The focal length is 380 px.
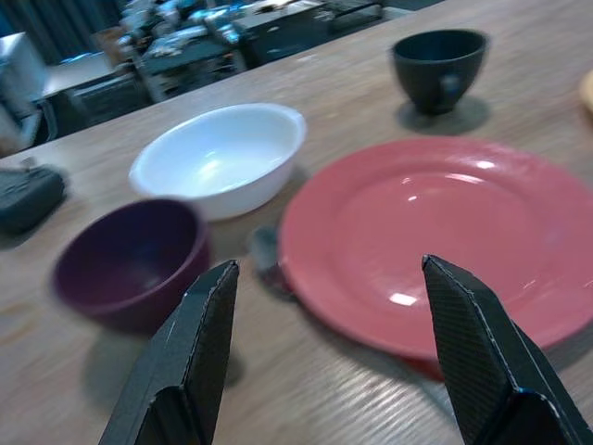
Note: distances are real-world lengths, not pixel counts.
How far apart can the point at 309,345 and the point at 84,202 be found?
0.33 metres

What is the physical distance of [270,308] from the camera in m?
0.25

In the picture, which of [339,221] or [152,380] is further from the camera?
[339,221]

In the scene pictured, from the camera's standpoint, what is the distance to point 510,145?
1.101 feet

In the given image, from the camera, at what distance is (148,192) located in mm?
338

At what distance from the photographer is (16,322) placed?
29.7 cm

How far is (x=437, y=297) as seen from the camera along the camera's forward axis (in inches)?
3.86

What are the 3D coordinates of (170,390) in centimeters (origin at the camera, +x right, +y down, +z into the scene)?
(-2.2, 2.9, 6.5)

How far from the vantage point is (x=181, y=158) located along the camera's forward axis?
0.39 meters

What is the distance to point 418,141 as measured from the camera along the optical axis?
335 mm

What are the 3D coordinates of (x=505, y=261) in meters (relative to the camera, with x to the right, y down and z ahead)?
(0.130, 0.026, 0.235)

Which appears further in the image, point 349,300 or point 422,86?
point 422,86

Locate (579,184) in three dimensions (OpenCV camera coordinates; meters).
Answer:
(0.195, -0.025, 0.260)

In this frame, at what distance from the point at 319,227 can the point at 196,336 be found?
21.5 centimetres

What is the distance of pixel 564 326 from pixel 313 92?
41.9cm

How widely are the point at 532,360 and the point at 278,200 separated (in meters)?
0.28

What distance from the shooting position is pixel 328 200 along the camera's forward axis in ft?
1.00

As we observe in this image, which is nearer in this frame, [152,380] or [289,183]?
[152,380]

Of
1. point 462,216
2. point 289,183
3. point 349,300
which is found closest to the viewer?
point 349,300

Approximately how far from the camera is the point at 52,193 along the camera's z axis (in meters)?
0.42

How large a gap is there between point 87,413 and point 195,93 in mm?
508

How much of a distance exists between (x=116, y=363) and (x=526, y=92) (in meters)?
0.46

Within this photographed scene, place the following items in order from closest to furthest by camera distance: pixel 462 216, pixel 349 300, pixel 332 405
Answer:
1. pixel 332 405
2. pixel 349 300
3. pixel 462 216
